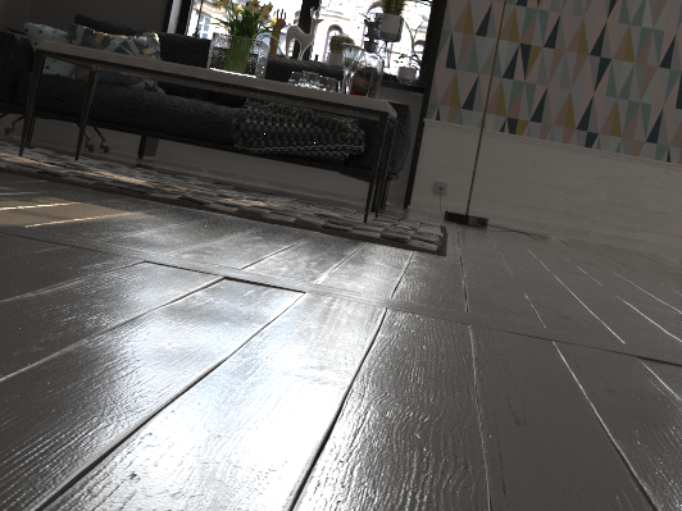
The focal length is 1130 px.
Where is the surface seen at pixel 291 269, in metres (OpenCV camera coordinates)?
(-0.11, 0.03, 2.56)

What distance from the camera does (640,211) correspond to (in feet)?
23.8

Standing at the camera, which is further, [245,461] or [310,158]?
[310,158]

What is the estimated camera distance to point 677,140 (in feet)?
23.7

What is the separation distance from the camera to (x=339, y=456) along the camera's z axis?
108cm

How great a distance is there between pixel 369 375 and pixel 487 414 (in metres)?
0.18

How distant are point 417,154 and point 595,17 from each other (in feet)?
4.81

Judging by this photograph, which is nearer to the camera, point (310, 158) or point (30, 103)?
point (30, 103)

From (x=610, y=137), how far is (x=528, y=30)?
0.88 metres

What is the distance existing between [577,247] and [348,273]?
12.2 ft

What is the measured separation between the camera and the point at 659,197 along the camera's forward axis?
724 centimetres

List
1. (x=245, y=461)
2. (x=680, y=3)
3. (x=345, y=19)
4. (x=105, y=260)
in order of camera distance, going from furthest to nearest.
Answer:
(x=345, y=19)
(x=680, y=3)
(x=105, y=260)
(x=245, y=461)

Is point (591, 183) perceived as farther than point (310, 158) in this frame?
Yes

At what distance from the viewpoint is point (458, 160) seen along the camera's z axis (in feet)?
24.1

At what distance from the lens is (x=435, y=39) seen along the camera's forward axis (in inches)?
287

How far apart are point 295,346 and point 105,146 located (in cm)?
608

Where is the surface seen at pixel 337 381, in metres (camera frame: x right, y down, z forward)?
(0.00, 0.15, 1.42)

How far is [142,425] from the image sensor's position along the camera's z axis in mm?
1067

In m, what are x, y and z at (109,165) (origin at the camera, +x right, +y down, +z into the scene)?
(-1.07, -0.41, 5.25)

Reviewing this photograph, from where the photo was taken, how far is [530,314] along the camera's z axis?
252 centimetres

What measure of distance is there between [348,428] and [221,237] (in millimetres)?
1845

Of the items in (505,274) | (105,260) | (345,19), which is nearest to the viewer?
(105,260)

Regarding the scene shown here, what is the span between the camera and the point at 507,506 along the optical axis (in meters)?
1.02
